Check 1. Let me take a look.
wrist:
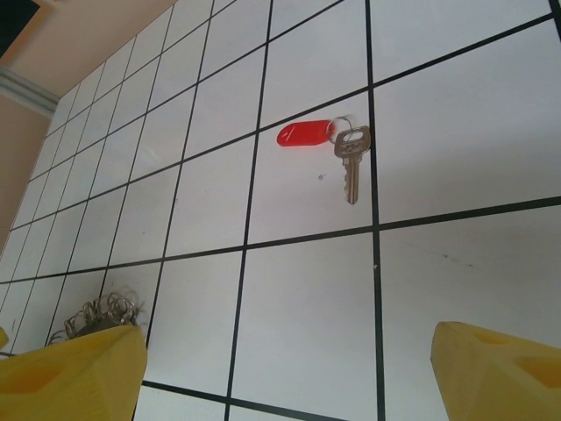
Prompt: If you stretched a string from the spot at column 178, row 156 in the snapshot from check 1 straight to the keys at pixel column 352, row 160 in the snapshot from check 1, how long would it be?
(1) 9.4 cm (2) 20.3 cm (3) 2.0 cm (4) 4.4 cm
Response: (2)

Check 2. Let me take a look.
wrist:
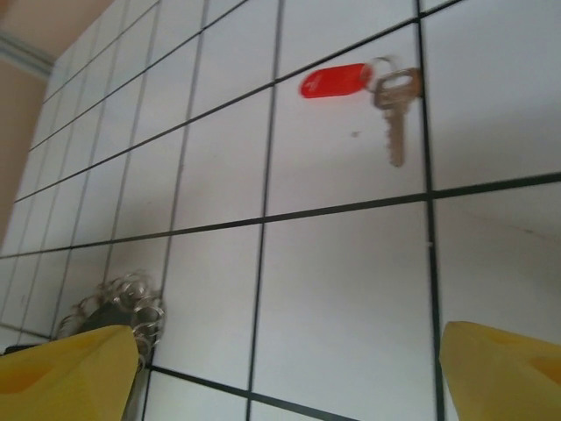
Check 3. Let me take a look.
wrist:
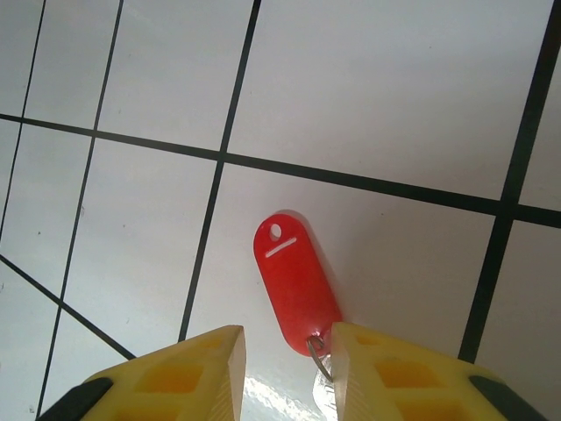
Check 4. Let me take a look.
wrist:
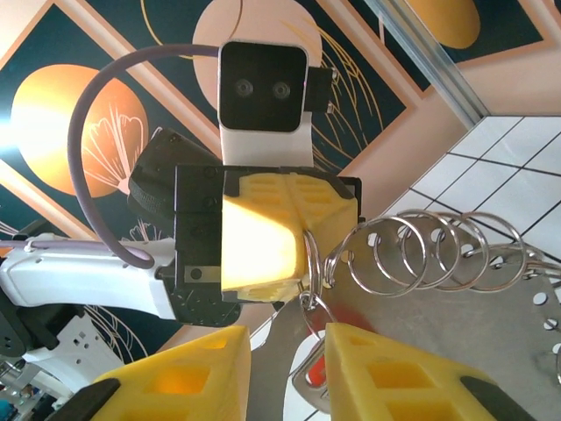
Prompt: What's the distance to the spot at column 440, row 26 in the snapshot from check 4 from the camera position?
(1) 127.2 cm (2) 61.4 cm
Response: (2)

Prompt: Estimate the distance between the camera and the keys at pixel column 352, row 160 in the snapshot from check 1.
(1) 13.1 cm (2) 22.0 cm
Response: (2)

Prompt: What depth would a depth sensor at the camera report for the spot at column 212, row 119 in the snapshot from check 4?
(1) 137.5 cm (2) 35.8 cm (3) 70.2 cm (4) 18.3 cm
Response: (3)

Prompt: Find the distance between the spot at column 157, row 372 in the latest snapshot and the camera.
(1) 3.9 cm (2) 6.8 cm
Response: (2)

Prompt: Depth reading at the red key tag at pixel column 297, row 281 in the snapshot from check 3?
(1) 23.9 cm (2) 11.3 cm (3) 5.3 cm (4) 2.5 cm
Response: (2)

